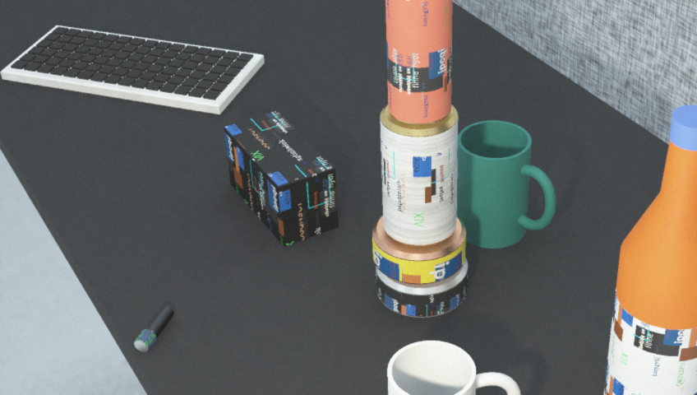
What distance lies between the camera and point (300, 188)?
44.84 inches

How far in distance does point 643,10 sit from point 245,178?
0.629m

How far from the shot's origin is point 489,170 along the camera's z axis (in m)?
1.100

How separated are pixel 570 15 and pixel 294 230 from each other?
696mm

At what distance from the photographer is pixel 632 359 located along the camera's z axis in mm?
856

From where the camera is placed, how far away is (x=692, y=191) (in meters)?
0.783

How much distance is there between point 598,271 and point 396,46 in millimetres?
327

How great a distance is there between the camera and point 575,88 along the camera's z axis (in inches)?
54.97

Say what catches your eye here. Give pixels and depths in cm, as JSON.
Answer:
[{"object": "keyboard", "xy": [136, 68], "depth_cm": 144.7}, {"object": "battery", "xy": [154, 328], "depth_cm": 105.5}]

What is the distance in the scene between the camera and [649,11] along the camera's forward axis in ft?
4.994

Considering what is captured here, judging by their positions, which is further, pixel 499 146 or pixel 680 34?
pixel 680 34

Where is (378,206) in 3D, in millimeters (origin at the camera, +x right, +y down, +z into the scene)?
(31, 9, 1217)

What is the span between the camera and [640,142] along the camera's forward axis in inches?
50.97

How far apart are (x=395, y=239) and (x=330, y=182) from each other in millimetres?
134

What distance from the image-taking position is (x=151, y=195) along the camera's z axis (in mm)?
1251

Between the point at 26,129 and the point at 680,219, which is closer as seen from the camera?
the point at 680,219

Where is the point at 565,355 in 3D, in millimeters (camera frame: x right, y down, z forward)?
(189, 137, 1024)

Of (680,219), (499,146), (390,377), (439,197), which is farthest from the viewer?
(499,146)
